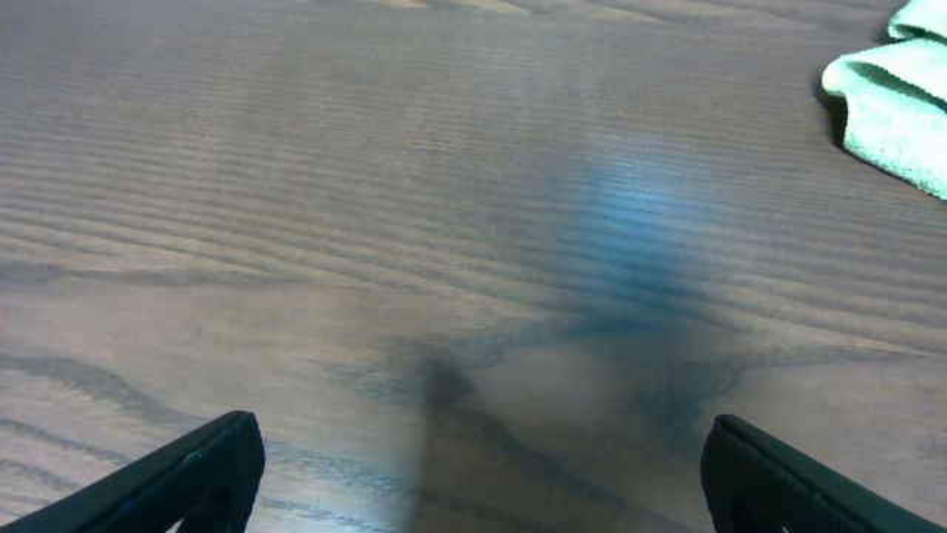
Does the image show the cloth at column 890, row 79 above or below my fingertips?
above
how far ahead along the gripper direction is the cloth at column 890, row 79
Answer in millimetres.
168
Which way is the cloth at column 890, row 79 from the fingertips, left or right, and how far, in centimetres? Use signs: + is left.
-19.3
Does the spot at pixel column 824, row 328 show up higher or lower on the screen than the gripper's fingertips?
higher
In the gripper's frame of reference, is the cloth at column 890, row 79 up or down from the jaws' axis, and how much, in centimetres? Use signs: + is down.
-5.3
